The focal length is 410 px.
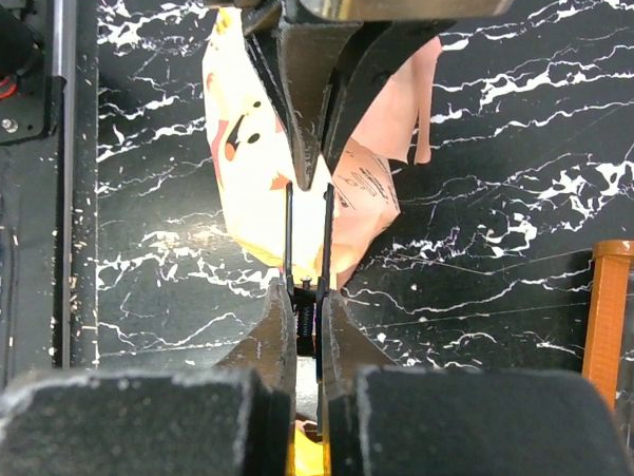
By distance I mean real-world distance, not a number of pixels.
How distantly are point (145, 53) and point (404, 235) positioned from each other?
33.2cm

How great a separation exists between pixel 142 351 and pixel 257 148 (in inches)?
8.76

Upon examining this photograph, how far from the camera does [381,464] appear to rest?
4.0cm

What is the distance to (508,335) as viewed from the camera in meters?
0.322

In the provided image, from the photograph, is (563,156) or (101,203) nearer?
(563,156)

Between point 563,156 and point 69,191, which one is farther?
point 69,191

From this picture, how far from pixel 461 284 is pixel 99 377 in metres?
0.332

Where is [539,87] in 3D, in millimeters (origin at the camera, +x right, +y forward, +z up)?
(196, 362, 133)

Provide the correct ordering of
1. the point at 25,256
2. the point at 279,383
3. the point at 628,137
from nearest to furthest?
the point at 279,383
the point at 628,137
the point at 25,256

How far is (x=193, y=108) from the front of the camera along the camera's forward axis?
1.353 feet

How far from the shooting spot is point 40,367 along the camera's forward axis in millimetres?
376

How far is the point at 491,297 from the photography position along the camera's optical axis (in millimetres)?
330

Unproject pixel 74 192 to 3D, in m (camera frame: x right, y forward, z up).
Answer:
(-0.247, 0.419, 0.046)

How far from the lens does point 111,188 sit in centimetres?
40.8

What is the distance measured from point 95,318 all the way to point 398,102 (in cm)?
32.8

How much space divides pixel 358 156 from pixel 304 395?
196 millimetres

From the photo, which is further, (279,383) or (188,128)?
(188,128)

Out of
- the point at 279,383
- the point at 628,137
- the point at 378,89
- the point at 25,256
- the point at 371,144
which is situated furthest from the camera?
the point at 25,256

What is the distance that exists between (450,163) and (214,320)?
248mm

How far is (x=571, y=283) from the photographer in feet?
1.059

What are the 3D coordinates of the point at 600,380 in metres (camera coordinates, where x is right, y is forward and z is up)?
(0.198, 0.282, -0.099)

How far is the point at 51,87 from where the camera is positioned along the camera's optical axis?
44.3cm

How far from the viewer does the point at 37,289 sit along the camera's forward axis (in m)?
0.395
